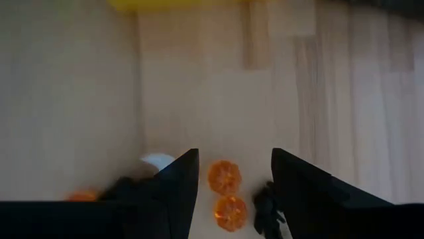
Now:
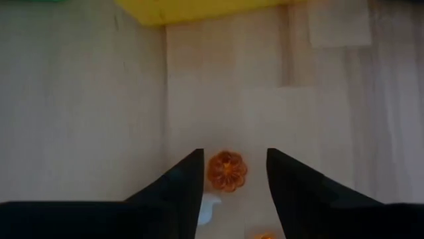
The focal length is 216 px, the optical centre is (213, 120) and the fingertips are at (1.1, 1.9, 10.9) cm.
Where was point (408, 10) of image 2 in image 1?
[345, 7]
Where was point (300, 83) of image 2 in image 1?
[258, 67]
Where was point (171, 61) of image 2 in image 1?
[143, 46]
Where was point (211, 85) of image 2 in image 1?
[181, 69]
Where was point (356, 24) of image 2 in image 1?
[305, 16]
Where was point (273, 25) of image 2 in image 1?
[237, 14]
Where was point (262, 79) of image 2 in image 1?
[226, 63]
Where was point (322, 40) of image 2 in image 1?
[277, 29]
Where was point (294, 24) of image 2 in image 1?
[254, 13]
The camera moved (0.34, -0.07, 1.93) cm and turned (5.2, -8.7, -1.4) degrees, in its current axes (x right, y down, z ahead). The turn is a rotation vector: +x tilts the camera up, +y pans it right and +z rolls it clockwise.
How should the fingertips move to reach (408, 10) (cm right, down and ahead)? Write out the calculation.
Same point in image 1: (345, 7)
Lens distortion: small
With the camera's turn undone = (345, 7) rotated by (-5.2, 8.7, 1.4) degrees = (390, 24)
Parallax in x = 390 - 408 = -18 px
Pixels from centre = 390 - 213 = 177 px
Depth = (focal length × move right - pixels from centre × move ahead) / parallax = (216 × 0.34 - 177 × 1.93) / (-18) = (73.44 - 341.61) / (-18) = -268.17 / (-18) = 14.9 cm
Right of the camera = (x - centre x) × depth / focal length = (408 - 213) × 14.9 / 216 = 13.5 cm
Down from the camera = (y - centre y) × depth / focal length = (10 - 120) × 14.9 / 216 = -7.6 cm
Offset = (right, down, depth) - fingertips = (13.5, -7.6, 14.9) - (1.1, 1.9, 10.9) = (12.4, -9.5, 4.0) cm
Between the fingers? no
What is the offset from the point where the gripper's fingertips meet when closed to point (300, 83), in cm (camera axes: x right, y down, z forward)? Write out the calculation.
Same point in image 1: (258, 67)
Lens distortion: small
With the camera's turn undone = (258, 67) rotated by (-5.2, 8.7, 1.4) degrees = (294, 87)
Parallax in x = 294 - 300 = -6 px, too small to triangulate
Depth by eye ≈ 13.6 cm
Right of the camera = (x - centre x) × depth / focal length = (300 - 213) × 13.6 / 216 = 5.5 cm
Down from the camera = (y - centre y) × depth / focal length = (83 - 120) × 13.6 / 216 = -2.3 cm
Offset = (right, down, depth) - fingertips = (5.5, -2.3, 13.6) - (1.1, 1.9, 10.9) = (4.4, -4.2, 2.7) cm
Between the fingers? no
